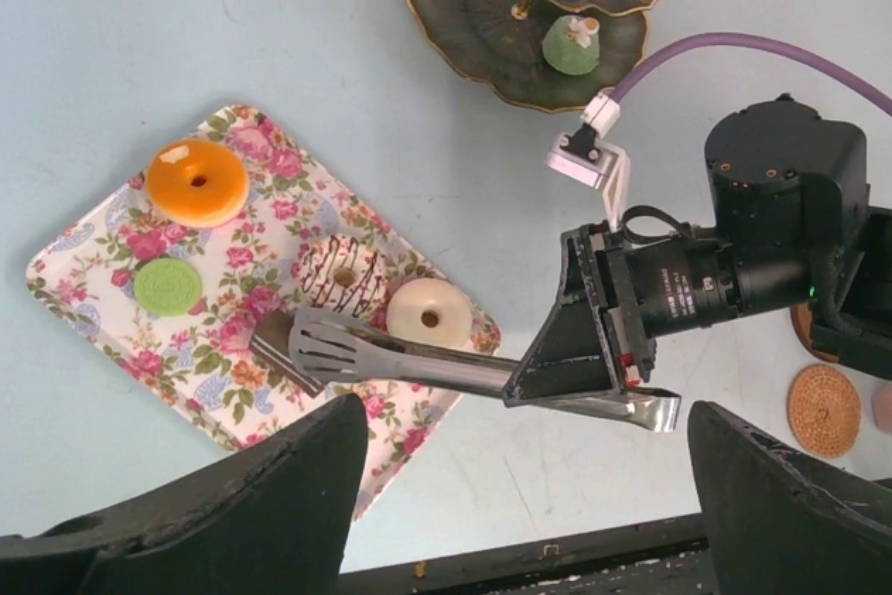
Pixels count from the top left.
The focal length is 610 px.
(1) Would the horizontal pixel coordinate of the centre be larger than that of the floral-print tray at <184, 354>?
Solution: Yes
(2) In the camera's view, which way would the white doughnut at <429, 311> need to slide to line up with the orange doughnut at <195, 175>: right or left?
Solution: Left
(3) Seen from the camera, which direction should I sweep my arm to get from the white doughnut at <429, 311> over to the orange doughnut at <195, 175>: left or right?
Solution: Left
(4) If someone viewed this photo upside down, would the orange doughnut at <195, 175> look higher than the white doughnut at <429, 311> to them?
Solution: No
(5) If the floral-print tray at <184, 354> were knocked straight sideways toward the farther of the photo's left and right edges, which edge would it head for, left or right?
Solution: Right
